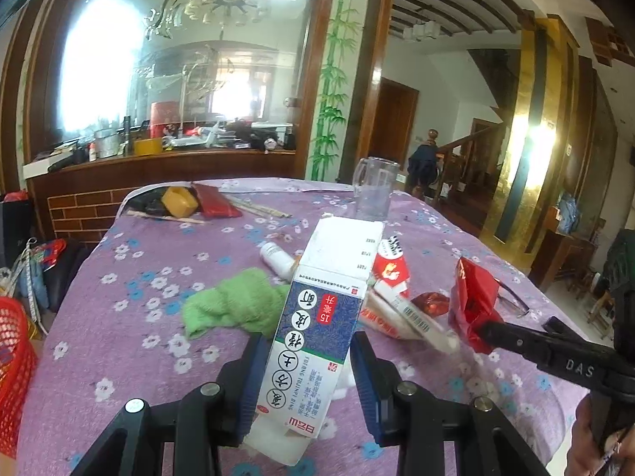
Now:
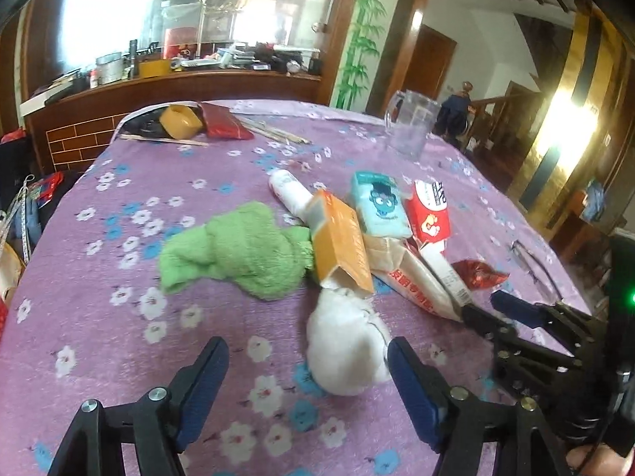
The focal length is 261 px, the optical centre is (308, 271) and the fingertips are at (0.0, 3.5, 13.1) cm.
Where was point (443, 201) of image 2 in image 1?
[399, 250]
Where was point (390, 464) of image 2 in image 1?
[376, 450]
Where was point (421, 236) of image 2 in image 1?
[383, 281]
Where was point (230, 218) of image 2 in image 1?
[235, 280]
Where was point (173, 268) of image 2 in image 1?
[195, 318]
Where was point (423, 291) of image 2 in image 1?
[388, 322]
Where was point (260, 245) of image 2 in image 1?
[259, 296]
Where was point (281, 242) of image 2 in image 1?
[274, 293]
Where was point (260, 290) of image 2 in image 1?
[261, 330]
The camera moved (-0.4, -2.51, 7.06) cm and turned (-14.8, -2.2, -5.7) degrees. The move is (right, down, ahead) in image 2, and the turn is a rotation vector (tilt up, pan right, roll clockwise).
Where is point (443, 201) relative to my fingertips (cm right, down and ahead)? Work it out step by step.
In image 1: (399, 250)
Lens distortion: too large to triangulate
Depth by eye ≈ 25.1 cm
Right of the camera ≈ 14.7 cm
Down from the camera ≈ -7.6 cm
Offset = (right, down, depth) - fingertips = (14.7, -7.6, 25.1) - (0.0, 3.5, 13.1) = (14.7, -11.1, 12.0) cm
If I closed now, would that point be between the fingertips? no
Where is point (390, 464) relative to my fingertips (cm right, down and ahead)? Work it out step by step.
In image 1: (376, 450)
Lens distortion: too large to triangulate
Depth by eye ≈ 13.3 cm
Right of the camera ≈ 5.5 cm
Down from the camera ≈ 13.0 cm
Offset = (right, down, depth) - fingertips = (5.5, 13.0, 13.3) - (0.0, 3.5, 13.1) = (5.5, 9.5, 0.2) cm
If I closed now, would that point be between the fingertips? no
